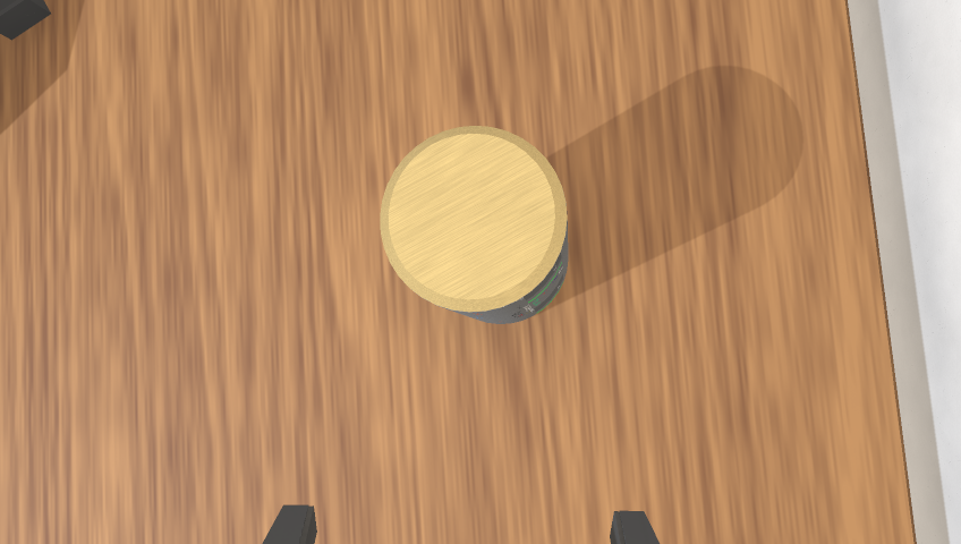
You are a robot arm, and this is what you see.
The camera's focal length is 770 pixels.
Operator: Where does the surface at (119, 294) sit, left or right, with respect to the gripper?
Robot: Left.
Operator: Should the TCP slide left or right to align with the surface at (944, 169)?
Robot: Right.
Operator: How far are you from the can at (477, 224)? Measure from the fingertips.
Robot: 0.14 m.
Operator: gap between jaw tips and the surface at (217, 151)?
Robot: 0.32 m.
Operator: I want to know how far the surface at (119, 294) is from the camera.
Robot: 0.41 m.
